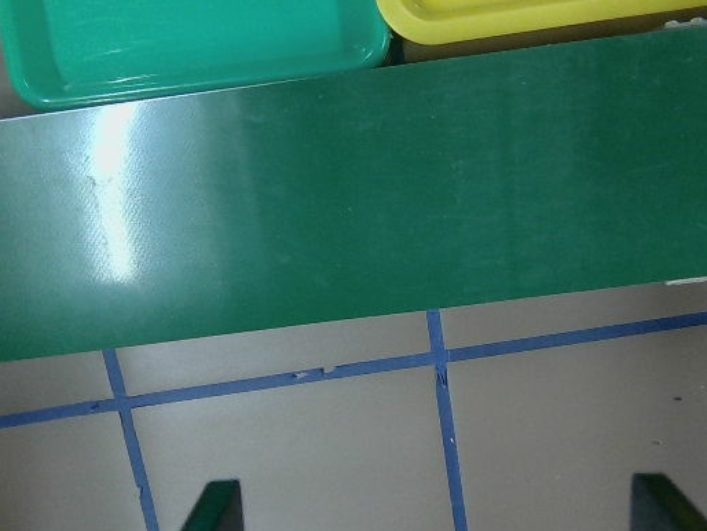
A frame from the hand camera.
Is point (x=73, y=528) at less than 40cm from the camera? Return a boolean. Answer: False
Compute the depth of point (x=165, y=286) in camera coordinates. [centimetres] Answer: 40.2cm.
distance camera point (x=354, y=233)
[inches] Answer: 15.3in.
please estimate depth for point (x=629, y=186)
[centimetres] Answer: 37.4cm.
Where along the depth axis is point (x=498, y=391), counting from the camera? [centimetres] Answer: 48.3cm.
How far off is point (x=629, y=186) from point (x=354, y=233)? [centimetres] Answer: 16.7cm.
